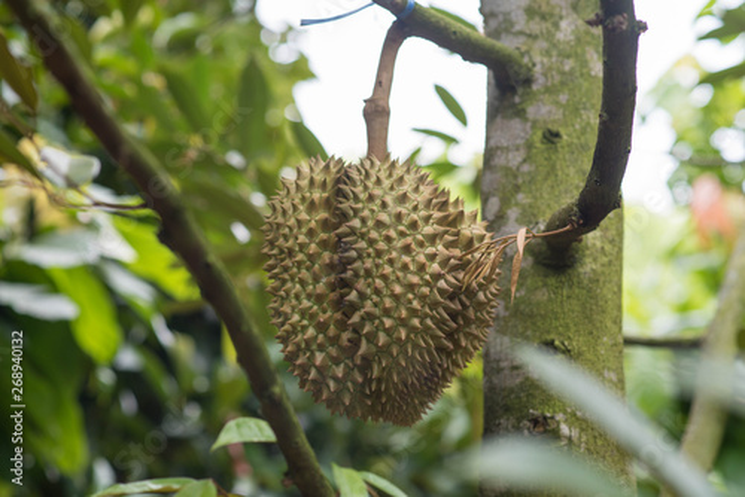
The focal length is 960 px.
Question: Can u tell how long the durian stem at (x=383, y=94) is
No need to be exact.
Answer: About 111mm

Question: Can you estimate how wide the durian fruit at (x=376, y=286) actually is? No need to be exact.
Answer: About 182mm

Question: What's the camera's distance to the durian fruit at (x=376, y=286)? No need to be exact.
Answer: About 743mm

